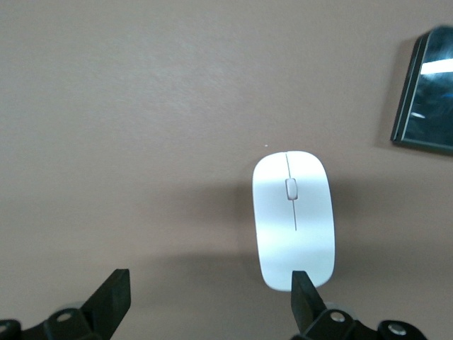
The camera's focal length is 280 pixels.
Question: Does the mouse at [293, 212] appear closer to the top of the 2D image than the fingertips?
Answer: Yes.

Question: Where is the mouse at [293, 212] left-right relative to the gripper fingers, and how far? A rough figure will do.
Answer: 6 cm right.

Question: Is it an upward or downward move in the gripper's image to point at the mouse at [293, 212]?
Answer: Up.

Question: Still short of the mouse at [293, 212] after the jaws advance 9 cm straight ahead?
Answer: No.

